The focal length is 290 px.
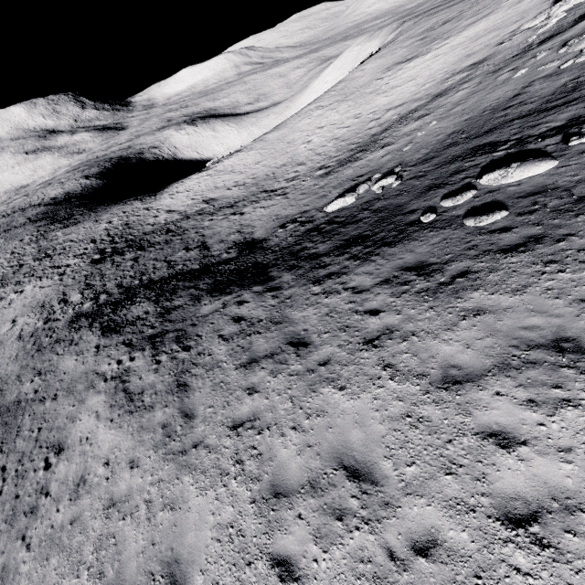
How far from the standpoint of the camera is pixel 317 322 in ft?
30.5

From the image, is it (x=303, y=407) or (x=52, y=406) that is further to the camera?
(x=52, y=406)

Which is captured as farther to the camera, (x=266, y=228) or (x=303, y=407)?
(x=266, y=228)

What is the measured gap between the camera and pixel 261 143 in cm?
4444

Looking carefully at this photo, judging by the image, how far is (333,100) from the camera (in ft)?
136

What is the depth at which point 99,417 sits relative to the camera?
11.6 metres

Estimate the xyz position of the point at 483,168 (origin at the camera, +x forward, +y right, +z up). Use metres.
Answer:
(11.56, 7.53, 4.90)

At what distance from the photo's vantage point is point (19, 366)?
62.4 feet

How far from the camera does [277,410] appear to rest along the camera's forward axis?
7.42 meters

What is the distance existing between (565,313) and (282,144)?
4097 cm

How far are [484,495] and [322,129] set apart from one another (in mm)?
40150

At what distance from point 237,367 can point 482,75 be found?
26817 millimetres

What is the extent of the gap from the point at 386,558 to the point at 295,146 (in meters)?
40.4

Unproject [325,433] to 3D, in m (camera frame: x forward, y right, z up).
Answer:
(6.29, 0.72, -3.04)

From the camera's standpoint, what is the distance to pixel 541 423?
14.8 ft

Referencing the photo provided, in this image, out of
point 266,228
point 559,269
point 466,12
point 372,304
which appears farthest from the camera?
point 466,12

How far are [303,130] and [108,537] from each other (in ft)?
143

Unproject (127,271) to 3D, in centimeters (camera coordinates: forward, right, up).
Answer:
(2666, -1504, 187)

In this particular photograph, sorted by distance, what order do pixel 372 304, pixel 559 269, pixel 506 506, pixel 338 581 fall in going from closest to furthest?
1. pixel 506 506
2. pixel 338 581
3. pixel 559 269
4. pixel 372 304

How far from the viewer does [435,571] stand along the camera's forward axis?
400 centimetres

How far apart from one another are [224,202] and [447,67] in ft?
84.9

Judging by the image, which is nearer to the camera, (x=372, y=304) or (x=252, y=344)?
(x=372, y=304)

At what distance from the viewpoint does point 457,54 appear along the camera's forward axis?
28406 millimetres
